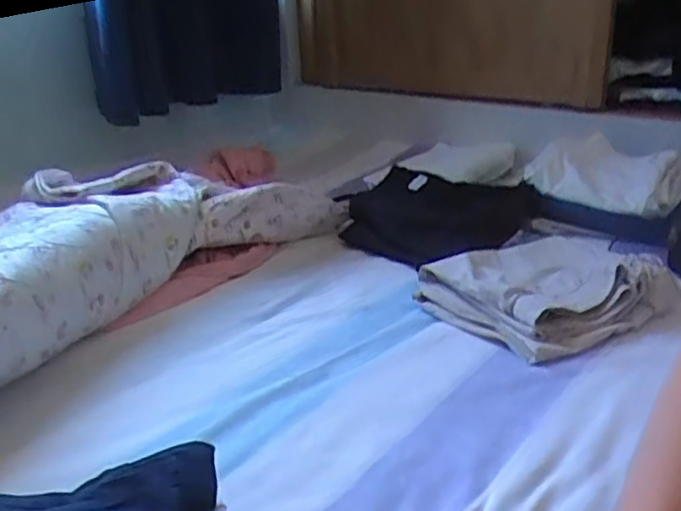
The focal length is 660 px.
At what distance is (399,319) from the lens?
87.0cm

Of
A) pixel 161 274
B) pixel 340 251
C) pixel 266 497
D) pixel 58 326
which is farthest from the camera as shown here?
pixel 340 251

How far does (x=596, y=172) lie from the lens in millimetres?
1089

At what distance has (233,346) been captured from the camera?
842 mm

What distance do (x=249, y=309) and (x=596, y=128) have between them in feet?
2.405

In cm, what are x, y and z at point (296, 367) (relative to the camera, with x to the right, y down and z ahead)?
(-5.3, 13.3, 78.3)

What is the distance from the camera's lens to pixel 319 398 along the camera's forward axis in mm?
724

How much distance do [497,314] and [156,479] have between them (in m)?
0.499

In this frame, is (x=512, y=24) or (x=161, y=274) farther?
(x=512, y=24)

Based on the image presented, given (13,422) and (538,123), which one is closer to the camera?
(13,422)

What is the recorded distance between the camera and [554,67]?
1259mm

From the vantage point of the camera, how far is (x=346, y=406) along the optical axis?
0.710 metres

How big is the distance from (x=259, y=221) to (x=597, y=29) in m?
0.758

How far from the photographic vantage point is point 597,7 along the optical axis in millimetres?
1236

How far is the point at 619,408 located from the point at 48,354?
0.625 metres

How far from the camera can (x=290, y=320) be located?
89.4cm

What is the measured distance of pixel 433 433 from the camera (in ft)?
2.184

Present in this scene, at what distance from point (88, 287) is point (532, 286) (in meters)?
0.572

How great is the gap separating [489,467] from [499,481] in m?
0.022

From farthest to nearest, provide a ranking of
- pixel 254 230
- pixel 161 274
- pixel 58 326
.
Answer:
pixel 254 230 > pixel 161 274 > pixel 58 326

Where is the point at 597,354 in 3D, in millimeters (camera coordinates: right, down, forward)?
(305, 117, 774)

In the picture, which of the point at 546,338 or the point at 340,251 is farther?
the point at 340,251

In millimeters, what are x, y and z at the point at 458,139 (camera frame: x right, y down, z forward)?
(253, -249, 1411)
